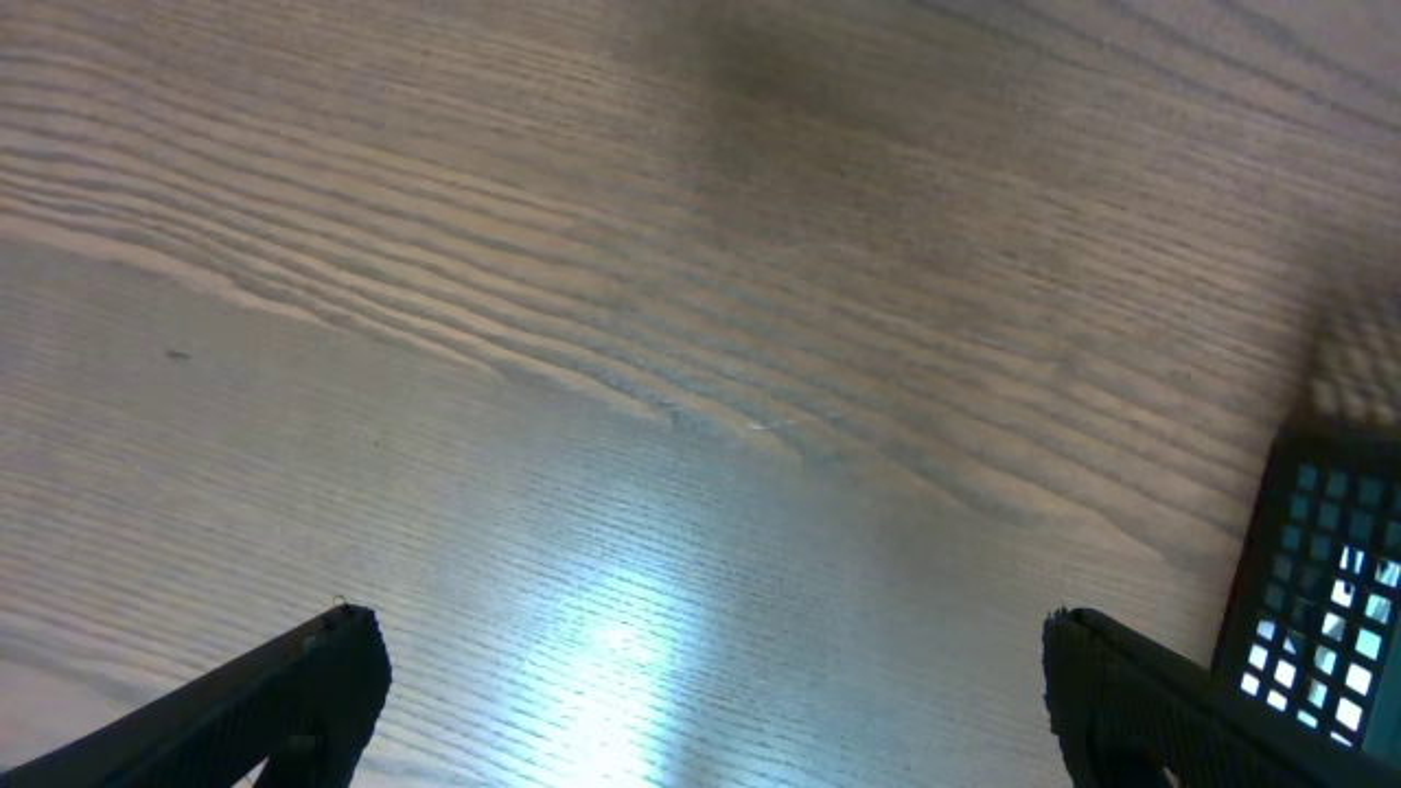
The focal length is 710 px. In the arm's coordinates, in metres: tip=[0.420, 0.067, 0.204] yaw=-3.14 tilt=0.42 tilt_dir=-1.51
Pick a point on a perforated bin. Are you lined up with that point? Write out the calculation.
Perforated bin: pixel (1305, 644)
Going straight down, the gripper lands at: (715, 456)
Offset right in the image ≈ 0.231 m
Offset up in the image ≈ -0.066 m
Image right, in the arm's axes = (cos(yaw), sin(yaw)) = (cos(-3.14), sin(-3.14)) = (-1.000, -0.002)
Image up, in the arm's axes = (-sin(yaw), cos(yaw)) = (0.002, -1.000)
Move = offset right * image right + offset up * image up = 0.231 * (-1.000, -0.002) + (-0.066) * (0.002, -1.000) = (-0.231, 0.066) m
Target = tip + move = (0.420, 0.067) + (-0.231, 0.066) = (0.189, 0.133) m
Distance to move = sqrt((-0.231)^2 + 0.066^2) = 0.240 m
Lined up (within 0.02 m)? 0.240 >= 0.02, so no
